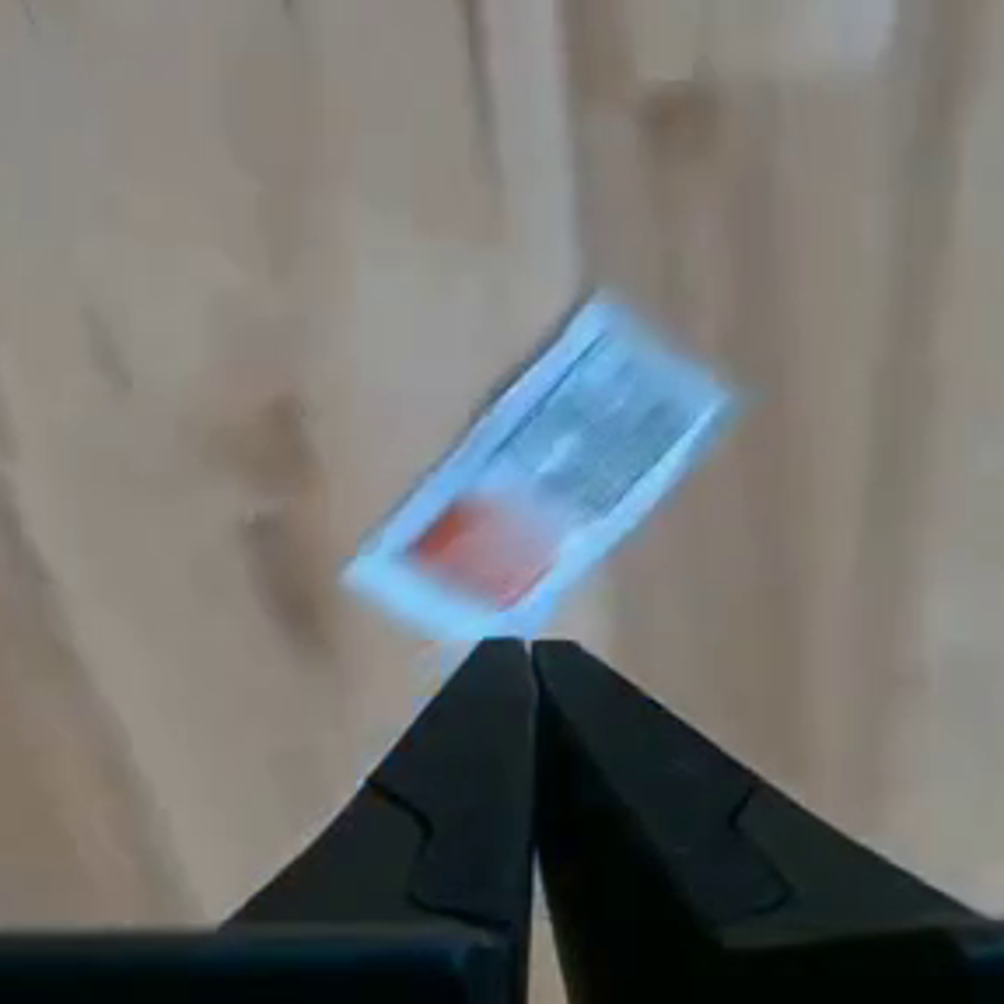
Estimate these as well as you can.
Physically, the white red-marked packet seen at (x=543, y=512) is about 65 millimetres in length.
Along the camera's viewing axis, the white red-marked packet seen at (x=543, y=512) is 185 millimetres out.
